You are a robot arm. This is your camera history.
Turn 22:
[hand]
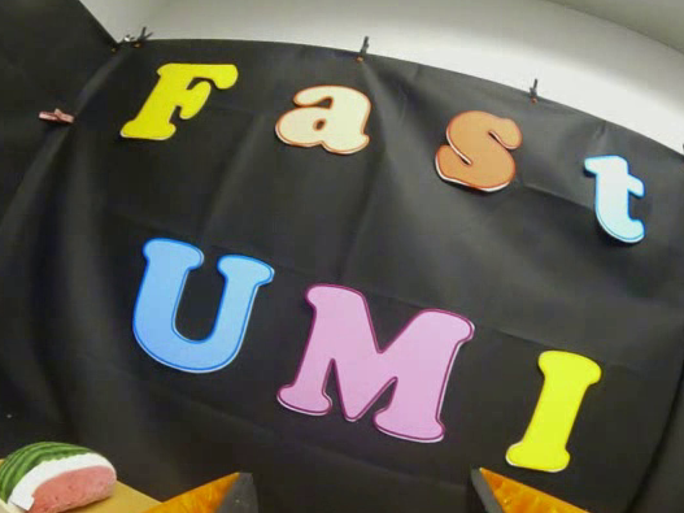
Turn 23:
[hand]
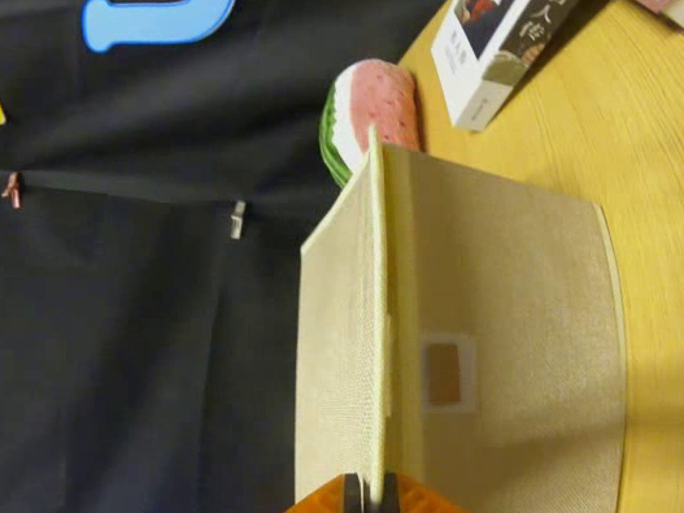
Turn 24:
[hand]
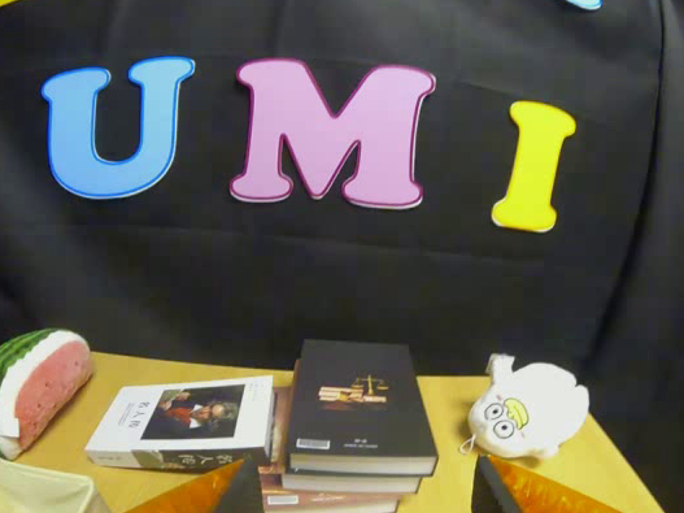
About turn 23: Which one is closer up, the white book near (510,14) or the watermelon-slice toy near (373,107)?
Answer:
The white book
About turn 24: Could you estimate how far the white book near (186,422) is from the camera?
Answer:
Around 0.492 meters
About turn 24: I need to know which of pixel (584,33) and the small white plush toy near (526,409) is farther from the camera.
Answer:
Pixel (584,33)
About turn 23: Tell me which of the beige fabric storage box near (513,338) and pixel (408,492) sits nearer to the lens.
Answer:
Pixel (408,492)
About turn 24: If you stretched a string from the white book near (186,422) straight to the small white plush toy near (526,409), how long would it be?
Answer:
Around 0.465 meters
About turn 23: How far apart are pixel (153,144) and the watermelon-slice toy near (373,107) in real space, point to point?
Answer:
Around 0.655 meters
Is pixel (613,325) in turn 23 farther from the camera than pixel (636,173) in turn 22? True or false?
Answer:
False
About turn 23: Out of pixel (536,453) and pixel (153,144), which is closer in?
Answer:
Pixel (536,453)
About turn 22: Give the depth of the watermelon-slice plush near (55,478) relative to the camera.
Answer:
Around 0.482 meters
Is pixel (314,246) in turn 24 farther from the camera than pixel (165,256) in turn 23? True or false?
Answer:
False
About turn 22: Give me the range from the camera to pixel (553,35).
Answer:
Around 1.196 meters
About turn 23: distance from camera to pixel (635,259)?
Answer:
Around 0.239 meters
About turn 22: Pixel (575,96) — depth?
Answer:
Around 1.074 meters
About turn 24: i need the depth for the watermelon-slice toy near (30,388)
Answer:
Around 0.468 meters
